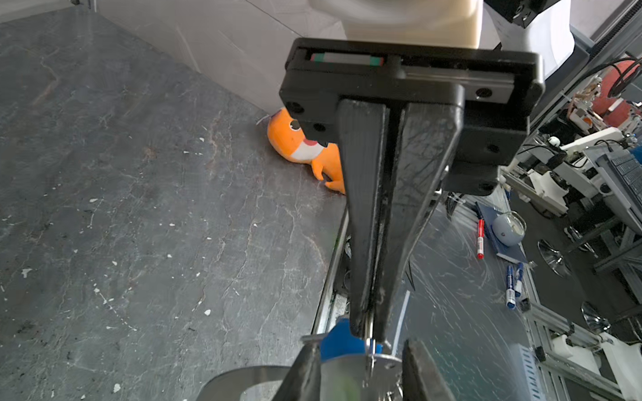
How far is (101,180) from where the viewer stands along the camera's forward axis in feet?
1.67

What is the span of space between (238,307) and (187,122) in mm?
373

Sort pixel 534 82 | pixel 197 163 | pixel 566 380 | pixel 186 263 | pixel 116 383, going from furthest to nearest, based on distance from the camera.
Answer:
1. pixel 566 380
2. pixel 197 163
3. pixel 186 263
4. pixel 116 383
5. pixel 534 82

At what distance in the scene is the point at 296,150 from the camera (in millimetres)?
652

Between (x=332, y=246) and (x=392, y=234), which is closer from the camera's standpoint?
(x=392, y=234)

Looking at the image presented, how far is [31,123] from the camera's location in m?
0.52

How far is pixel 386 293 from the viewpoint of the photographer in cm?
10.3

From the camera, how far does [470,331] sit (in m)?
0.61

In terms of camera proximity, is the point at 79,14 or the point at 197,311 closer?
the point at 197,311

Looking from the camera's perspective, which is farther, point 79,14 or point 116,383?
point 79,14

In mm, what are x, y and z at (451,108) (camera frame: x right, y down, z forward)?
(45, -30, 98)

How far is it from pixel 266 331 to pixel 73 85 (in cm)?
52.9

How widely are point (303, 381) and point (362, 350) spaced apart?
0.04 metres

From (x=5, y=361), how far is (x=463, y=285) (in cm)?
72.6

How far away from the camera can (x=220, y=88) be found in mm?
753

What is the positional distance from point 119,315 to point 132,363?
0.192 ft

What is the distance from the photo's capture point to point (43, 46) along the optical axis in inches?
24.40

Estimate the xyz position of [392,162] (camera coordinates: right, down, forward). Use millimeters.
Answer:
(28, -14, 116)

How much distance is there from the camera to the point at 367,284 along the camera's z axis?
0.10m

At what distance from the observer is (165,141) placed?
1.967 feet

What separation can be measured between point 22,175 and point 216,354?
13.84 inches

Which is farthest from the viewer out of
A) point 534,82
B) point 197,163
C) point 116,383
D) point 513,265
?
point 513,265

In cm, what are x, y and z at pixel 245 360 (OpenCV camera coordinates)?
(-9.7, 20.1, 43.7)
